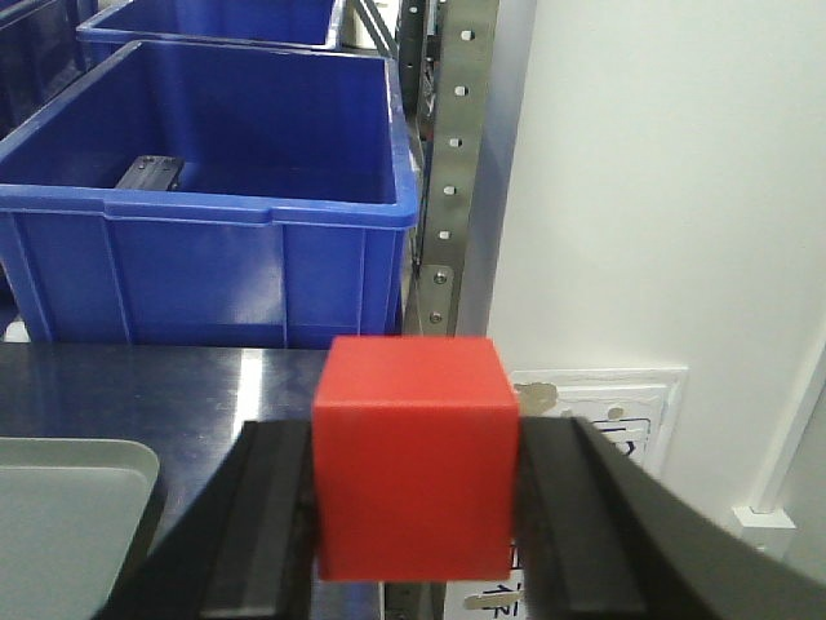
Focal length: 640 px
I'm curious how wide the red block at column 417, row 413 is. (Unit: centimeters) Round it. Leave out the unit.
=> 3
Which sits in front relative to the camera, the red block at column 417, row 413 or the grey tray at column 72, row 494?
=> red block
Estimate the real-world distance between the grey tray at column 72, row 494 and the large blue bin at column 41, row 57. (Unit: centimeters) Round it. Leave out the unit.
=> 91
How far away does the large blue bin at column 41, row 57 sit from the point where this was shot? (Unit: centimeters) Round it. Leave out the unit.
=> 104
